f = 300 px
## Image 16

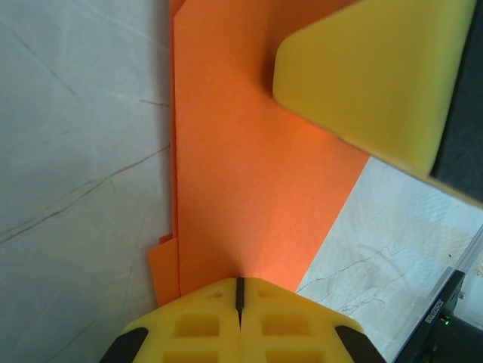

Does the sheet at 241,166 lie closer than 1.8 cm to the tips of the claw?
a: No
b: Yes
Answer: a
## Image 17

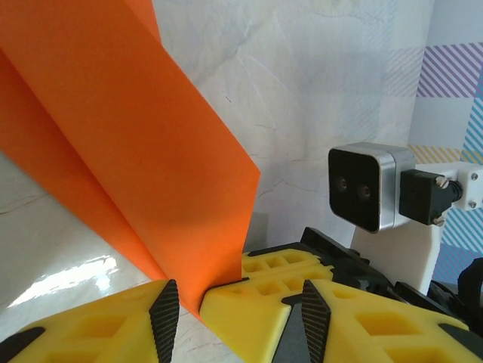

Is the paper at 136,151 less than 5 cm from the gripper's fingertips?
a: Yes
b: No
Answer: b
